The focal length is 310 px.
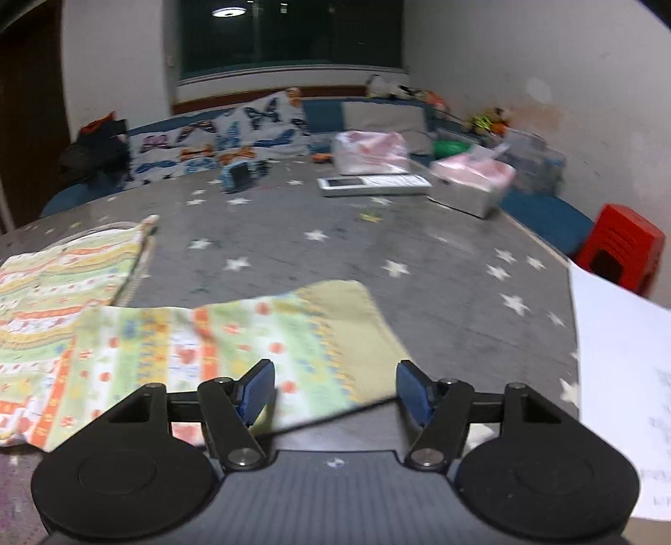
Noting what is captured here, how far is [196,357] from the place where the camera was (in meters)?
0.189

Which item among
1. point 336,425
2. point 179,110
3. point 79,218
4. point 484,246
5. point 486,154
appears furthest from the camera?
point 179,110

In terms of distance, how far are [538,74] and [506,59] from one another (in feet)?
0.949

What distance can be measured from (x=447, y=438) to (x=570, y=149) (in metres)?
1.851

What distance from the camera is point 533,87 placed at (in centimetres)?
126.6

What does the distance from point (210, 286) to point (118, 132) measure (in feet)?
6.528

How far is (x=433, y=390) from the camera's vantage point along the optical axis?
0.092 m

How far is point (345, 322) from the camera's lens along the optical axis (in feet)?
0.683

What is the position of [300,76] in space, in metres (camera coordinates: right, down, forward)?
(-0.291, -1.762, 2.143)

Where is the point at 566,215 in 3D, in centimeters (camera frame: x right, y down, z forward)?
(111.8, -35.6, 117.8)

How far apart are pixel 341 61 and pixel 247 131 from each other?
57.08 inches

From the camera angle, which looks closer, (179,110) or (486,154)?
(486,154)

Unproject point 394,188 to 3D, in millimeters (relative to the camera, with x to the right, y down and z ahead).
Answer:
(82, -141, 414)

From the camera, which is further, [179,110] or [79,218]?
[179,110]

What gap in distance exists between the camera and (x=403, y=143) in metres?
0.482

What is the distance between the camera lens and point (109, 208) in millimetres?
440

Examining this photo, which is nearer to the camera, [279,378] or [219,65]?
[279,378]

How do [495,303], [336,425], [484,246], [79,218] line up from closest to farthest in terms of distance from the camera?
[336,425] < [495,303] < [484,246] < [79,218]

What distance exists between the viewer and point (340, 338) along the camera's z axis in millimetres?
200

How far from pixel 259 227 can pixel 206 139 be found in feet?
5.417

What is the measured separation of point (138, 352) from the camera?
188 mm

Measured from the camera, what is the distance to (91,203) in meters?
0.482

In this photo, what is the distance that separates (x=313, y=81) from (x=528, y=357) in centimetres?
269.1
